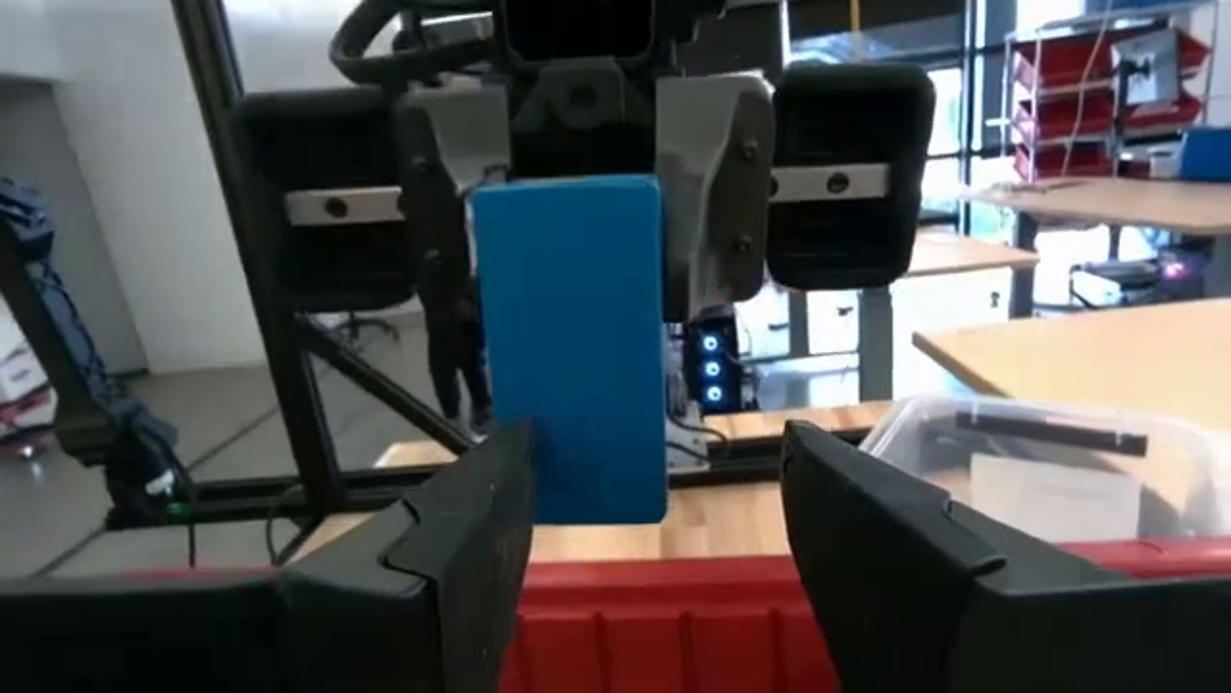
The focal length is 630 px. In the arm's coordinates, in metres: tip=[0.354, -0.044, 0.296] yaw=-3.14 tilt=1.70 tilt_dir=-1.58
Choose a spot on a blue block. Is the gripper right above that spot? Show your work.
Blue block: at (570, 231)
Where the gripper would land: (672, 447)
Gap right in the picture ≈ -0.014 m
Gap up in the picture ≈ 0.000 m
Picture right, in the arm's axes = (cos(yaw), sin(yaw)) = (cos(-3.14), sin(-3.14)) = (-1.000, -0.002)
Picture up, in the arm's axes = (-sin(yaw), cos(yaw)) = (0.002, -1.000)
Move = gap right × picture right + gap up × picture up = -0.014 × (-1.000, -0.002) + 0.000 × (0.002, -1.000) = (0.014, 0.000) m
New position = tip + move = (0.354, -0.044) + (0.014, 0.000) = (0.368, -0.044) m
Length of the move = √(0.014² + 0.000²) = 0.014 m
Lined up (within 0.02 m)? 0.014 < 0.02, so yes
